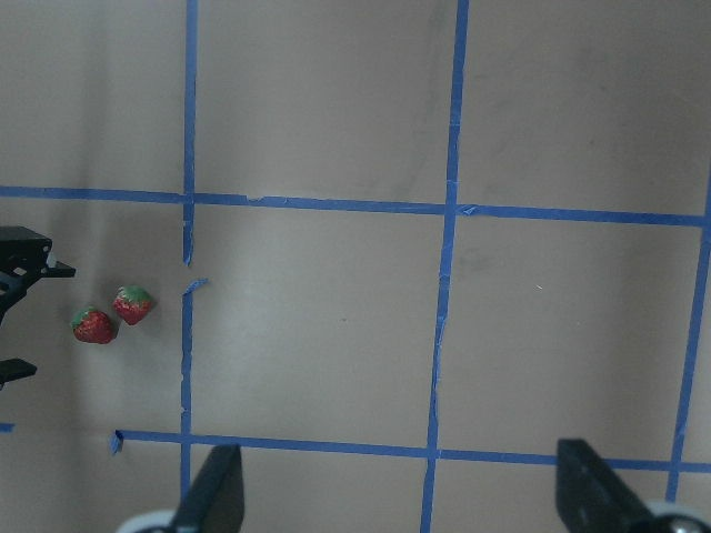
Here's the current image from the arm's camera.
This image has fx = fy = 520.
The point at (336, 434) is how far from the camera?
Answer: I'd estimate 51 centimetres.
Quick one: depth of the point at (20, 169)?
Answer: The camera is 48 centimetres from the point at (20, 169).
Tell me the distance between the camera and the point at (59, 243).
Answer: Close to 49 centimetres.
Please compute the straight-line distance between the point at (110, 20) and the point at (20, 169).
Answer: Estimated: 16 centimetres.
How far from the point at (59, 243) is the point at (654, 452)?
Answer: Estimated: 61 centimetres.
